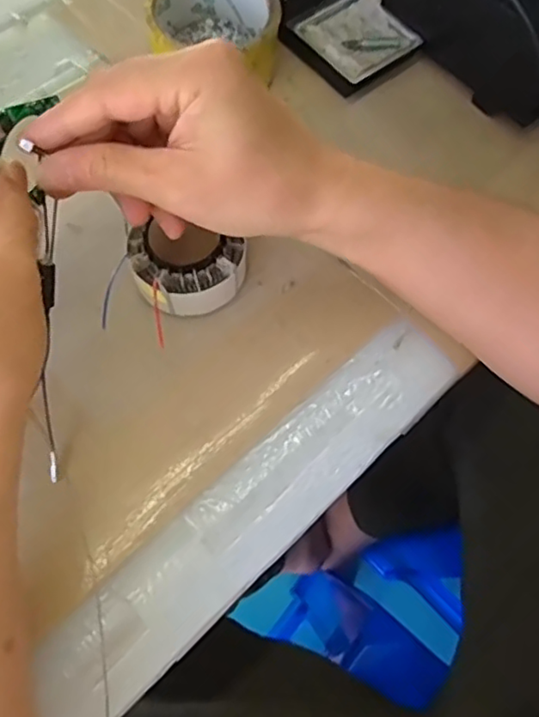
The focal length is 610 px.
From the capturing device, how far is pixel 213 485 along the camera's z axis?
328mm

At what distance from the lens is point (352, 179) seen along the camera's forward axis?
276 mm

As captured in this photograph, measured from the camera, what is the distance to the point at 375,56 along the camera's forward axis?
0.409 meters

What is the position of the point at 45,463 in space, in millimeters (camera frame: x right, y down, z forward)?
(-117, 53, 324)

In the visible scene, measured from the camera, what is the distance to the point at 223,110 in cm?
24.7

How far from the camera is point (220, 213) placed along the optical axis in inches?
10.69

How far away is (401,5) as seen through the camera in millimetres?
416

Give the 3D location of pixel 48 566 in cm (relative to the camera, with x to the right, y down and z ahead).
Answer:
(-11.0, 10.2, 31.3)

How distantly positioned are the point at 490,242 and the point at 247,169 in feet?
0.414

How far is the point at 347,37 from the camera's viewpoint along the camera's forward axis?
419 millimetres

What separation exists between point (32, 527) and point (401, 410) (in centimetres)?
20.5

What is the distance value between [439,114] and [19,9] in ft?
1.032

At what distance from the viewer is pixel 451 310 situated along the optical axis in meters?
0.314

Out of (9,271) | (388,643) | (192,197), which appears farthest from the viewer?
(388,643)

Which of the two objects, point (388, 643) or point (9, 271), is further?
point (388, 643)

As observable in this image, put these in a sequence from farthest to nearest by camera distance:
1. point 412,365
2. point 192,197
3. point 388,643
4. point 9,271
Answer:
point 388,643
point 412,365
point 192,197
point 9,271

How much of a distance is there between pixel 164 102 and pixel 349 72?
0.649 feet

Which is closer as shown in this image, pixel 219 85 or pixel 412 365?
pixel 219 85

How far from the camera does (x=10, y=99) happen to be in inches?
16.12

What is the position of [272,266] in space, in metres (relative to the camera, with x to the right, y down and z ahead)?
(0.002, -0.057, 0.369)

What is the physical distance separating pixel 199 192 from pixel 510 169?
0.845ft

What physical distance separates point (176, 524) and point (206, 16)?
13.64 inches

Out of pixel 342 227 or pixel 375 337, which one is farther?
pixel 375 337
